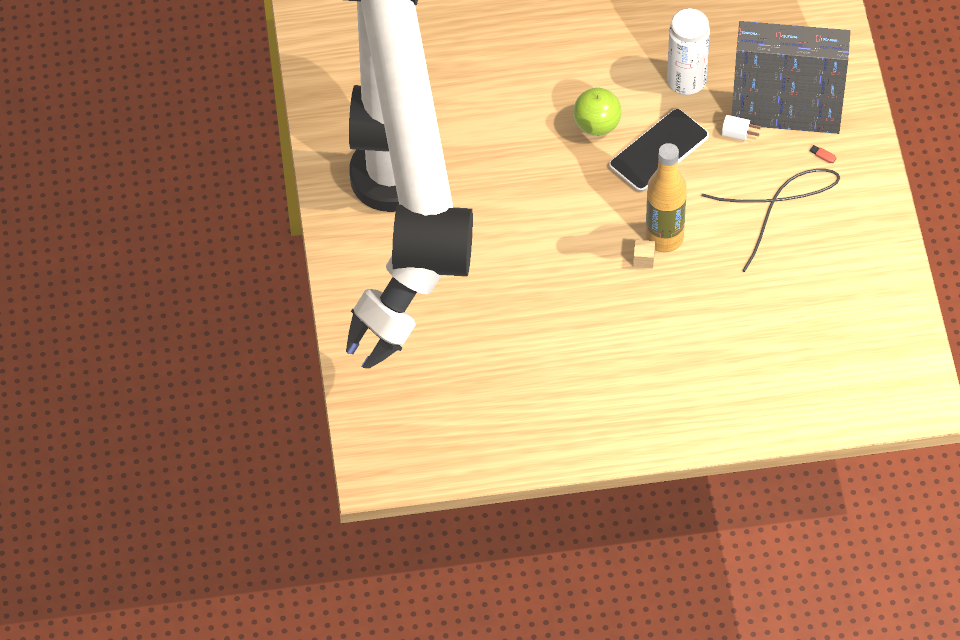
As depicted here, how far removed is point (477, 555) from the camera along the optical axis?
6.058m

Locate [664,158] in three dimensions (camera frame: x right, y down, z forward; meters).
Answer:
(0.277, -0.243, 5.189)

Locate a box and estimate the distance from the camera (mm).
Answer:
(790,76), 5375 mm

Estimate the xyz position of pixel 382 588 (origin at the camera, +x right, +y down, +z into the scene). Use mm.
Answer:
(-170, 468, 6026)

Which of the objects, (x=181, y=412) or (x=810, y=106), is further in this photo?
(x=181, y=412)

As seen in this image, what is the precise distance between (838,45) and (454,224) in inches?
29.10

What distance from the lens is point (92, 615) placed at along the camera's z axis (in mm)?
6008

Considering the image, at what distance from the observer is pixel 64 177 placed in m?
6.503

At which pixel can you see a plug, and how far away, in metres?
(738, 128), 5.461 metres

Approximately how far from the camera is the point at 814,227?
5.395 meters

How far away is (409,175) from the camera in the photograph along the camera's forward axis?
16.448ft

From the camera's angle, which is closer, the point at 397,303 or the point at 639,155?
the point at 397,303

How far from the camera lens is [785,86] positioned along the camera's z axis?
5398mm

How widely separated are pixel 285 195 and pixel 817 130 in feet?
4.383

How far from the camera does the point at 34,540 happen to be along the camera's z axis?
6.090 m

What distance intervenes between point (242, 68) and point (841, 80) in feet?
5.333

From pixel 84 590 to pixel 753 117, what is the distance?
4.870ft

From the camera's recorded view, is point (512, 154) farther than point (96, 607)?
No

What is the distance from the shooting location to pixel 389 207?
5410 mm
